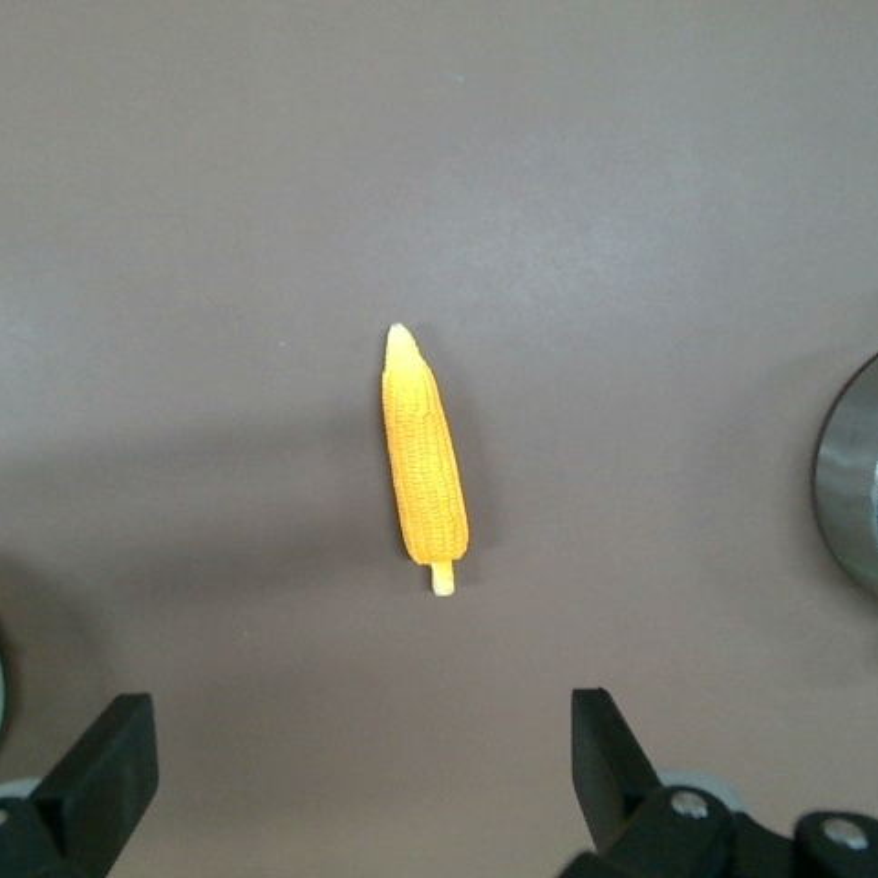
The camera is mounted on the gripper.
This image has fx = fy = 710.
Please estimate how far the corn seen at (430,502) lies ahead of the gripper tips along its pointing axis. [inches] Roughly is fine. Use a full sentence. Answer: The approach depth from the fingertips to the corn seen at (430,502) is about 14 inches.
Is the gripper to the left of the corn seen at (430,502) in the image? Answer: yes
